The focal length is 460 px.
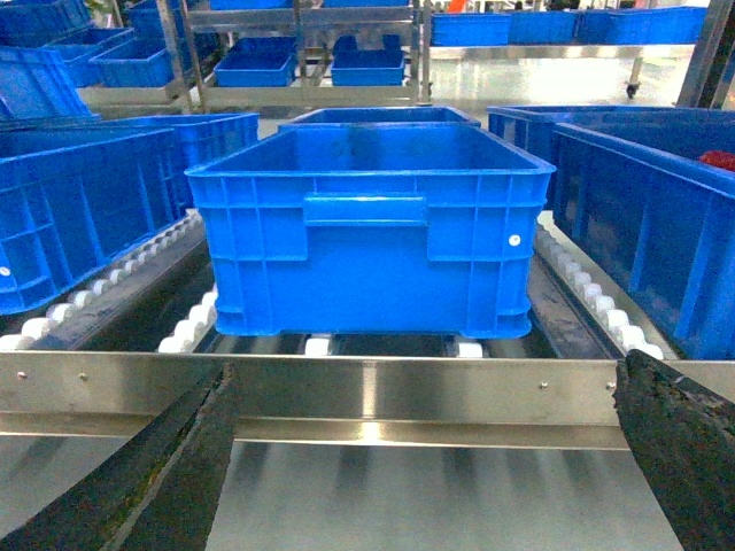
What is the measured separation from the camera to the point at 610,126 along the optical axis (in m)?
0.787

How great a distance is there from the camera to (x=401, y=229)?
1.306 ft

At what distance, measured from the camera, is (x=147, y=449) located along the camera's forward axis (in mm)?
74

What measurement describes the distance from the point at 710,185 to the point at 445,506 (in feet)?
1.635

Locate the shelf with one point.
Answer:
[369,392]

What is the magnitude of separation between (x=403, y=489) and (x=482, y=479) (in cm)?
11.6

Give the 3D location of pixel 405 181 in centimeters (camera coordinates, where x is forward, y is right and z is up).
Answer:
(37.9, 2.4, 8.5)

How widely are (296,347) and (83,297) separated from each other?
29.7 cm

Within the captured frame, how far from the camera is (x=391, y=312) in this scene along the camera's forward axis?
0.439 meters

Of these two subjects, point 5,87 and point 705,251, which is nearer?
point 705,251

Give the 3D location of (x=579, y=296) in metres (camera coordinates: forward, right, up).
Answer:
(0.583, 0.259, -0.015)

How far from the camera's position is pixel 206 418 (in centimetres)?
8.2

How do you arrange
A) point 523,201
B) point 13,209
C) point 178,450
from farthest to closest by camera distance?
point 13,209, point 523,201, point 178,450

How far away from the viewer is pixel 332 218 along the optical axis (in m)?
0.383

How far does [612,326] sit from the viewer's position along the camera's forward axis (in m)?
0.485

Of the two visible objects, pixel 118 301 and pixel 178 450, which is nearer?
pixel 178 450

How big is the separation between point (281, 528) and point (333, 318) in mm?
344

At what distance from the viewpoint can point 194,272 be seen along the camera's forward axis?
0.643 meters
